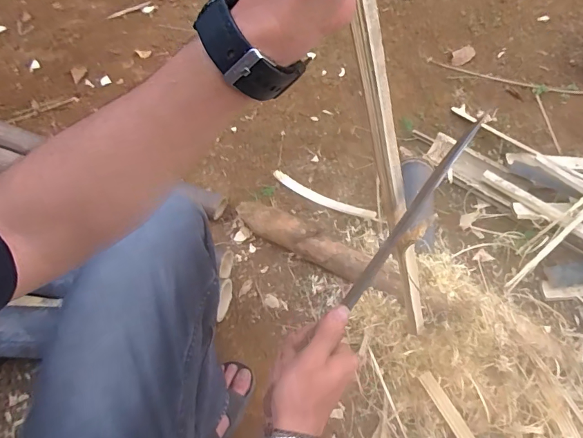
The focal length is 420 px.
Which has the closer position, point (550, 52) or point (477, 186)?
point (477, 186)

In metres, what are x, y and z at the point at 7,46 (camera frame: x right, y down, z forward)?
(-0.850, -0.520, 1.298)

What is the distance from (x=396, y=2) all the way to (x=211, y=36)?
4.492ft

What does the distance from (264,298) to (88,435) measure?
1.480 ft

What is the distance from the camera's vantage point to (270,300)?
34.12 inches

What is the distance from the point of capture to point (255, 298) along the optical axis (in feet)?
2.862

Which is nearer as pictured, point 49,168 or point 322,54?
point 49,168

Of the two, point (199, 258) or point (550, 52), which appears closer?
point (199, 258)

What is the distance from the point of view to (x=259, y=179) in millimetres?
1015

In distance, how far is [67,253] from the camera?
31.2cm

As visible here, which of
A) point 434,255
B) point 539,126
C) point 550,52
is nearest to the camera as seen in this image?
point 434,255

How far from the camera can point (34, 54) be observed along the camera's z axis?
1285 millimetres

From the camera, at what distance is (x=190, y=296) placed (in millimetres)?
484

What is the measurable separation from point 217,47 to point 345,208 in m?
0.753

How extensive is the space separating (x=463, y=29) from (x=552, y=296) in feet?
2.958

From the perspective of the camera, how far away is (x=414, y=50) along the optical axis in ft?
4.096

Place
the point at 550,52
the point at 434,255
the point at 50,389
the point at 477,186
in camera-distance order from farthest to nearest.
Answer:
the point at 550,52
the point at 477,186
the point at 434,255
the point at 50,389

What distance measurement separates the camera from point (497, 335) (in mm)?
733

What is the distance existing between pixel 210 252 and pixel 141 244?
0.281 ft

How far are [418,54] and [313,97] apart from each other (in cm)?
37.7

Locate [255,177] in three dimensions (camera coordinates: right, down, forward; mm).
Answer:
(-86, -103, 1023)

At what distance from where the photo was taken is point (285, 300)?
863mm

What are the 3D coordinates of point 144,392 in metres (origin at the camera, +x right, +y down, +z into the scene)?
(-0.153, 0.181, 0.462)
